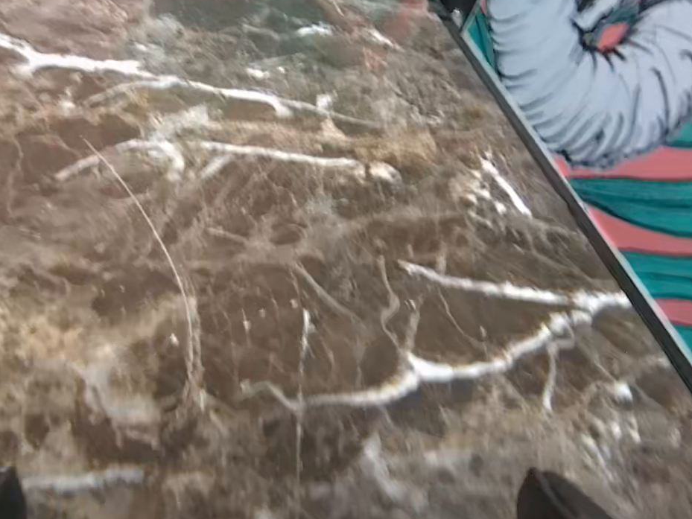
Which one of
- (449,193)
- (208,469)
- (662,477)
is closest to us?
(208,469)

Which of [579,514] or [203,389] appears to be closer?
[579,514]

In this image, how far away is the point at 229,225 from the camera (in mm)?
213

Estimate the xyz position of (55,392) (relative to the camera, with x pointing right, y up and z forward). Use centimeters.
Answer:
(-9.4, -4.0, 15.3)

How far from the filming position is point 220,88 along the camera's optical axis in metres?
0.26

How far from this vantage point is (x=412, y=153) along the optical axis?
28.3cm

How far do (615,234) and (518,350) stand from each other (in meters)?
0.18

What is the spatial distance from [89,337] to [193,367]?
0.04 m

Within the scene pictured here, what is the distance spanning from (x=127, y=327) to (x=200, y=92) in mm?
136

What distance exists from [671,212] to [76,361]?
33.1 cm

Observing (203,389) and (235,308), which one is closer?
(203,389)

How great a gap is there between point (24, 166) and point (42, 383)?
3.70 inches

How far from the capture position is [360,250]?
23.0 centimetres

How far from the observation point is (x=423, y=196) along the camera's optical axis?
265mm

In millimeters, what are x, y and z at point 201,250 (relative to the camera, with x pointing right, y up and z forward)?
(-60, 3, 201)

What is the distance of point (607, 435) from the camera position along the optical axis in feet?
0.72

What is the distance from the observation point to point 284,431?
17.3cm

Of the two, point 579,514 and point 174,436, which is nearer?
point 579,514

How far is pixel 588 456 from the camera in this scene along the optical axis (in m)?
0.21

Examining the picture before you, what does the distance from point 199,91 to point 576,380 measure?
217 millimetres

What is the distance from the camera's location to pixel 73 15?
10.17 inches

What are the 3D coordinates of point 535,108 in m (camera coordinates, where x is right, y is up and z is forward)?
(0.145, 0.113, 0.414)

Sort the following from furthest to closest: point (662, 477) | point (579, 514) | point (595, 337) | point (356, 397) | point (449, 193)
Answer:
1. point (449, 193)
2. point (595, 337)
3. point (662, 477)
4. point (356, 397)
5. point (579, 514)
